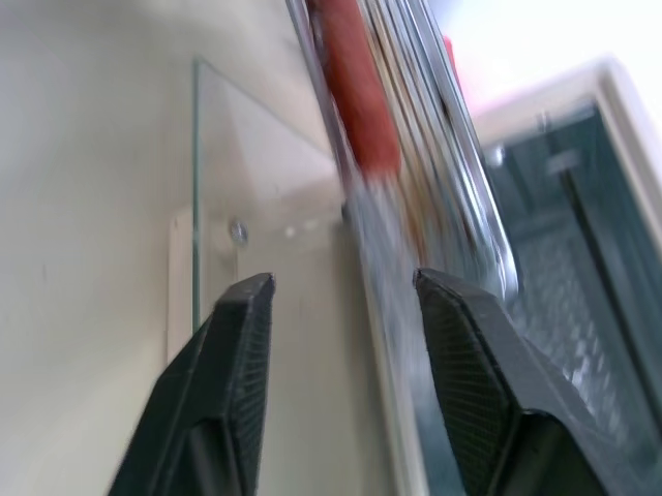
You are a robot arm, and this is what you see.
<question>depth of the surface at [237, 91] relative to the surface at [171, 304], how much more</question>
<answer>By about 10.7 cm.</answer>
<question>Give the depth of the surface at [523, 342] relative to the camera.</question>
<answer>About 6.5 cm.</answer>
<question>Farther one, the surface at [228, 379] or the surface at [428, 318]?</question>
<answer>That would be the surface at [428, 318].</answer>
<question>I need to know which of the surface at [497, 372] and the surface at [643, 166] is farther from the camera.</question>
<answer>The more distant is the surface at [643, 166].</answer>
